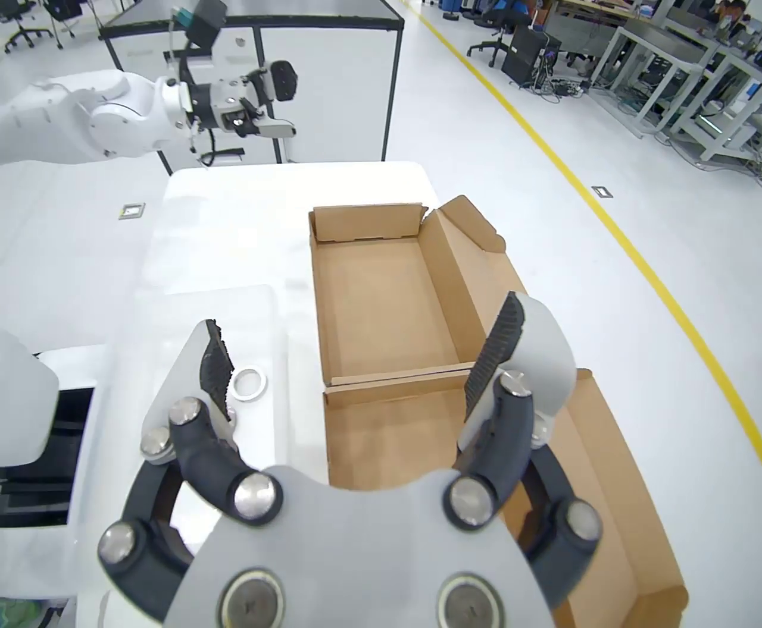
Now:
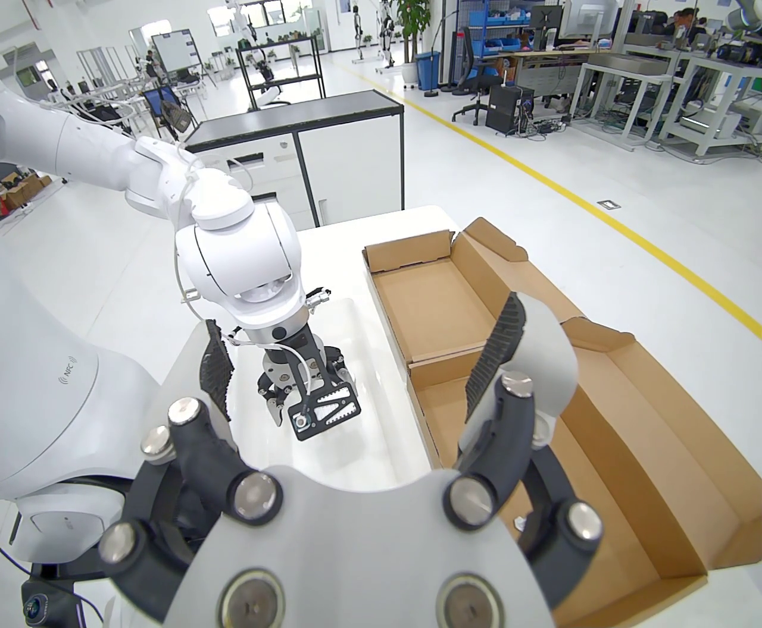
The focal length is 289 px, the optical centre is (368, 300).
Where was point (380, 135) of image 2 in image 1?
[369, 54]
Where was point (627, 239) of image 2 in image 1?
[610, 234]
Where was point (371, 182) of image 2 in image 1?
[349, 114]
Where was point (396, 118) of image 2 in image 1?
[392, 35]
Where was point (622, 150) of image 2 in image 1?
[631, 134]
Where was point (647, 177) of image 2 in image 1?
[648, 171]
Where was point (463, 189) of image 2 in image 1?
[460, 140]
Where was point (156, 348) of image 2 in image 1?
[84, 268]
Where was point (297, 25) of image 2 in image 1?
out of view
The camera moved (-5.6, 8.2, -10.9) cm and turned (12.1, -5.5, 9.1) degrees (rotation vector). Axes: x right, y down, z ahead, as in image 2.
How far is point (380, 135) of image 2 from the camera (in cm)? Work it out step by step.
Same point in image 1: (369, 54)
Lens distortion: too large to triangulate
Depth ≈ 97.9 cm
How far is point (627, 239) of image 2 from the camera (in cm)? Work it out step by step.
Same point in image 1: (610, 234)
Lens distortion: too large to triangulate
Depth ≈ 170.6 cm
